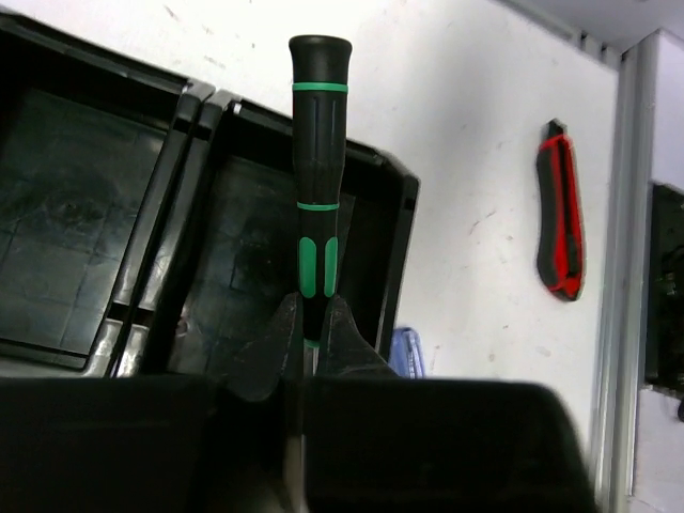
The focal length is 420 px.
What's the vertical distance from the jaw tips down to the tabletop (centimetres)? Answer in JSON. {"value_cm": 12.7}
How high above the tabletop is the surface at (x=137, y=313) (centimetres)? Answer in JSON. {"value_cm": 7.9}
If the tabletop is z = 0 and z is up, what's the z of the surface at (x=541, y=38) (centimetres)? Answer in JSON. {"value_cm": 0.0}
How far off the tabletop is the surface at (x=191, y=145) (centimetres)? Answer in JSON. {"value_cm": 7.9}
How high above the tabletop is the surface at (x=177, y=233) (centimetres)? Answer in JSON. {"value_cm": 7.7}
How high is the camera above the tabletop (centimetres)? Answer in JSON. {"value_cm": 27.1}
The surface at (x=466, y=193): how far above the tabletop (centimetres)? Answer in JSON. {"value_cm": 0.0}
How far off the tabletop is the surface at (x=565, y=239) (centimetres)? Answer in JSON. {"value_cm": 1.8}
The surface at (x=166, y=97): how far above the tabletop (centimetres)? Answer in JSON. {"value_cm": 3.7}
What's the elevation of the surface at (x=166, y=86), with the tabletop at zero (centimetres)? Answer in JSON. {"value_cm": 4.3}
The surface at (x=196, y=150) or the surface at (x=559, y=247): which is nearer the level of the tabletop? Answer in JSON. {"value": "surface at (x=559, y=247)"}
